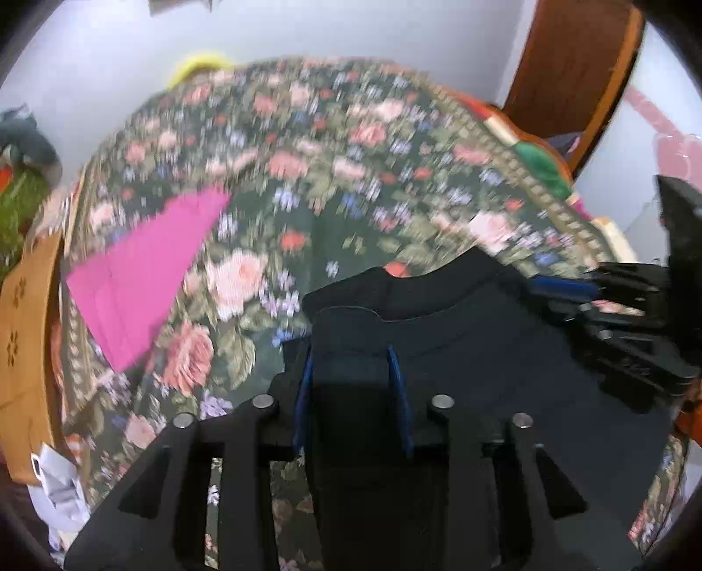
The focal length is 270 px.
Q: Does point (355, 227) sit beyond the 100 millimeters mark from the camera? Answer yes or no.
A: Yes.
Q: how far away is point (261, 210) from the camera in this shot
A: 228 millimeters.
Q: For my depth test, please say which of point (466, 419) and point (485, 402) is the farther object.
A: Point (485, 402).
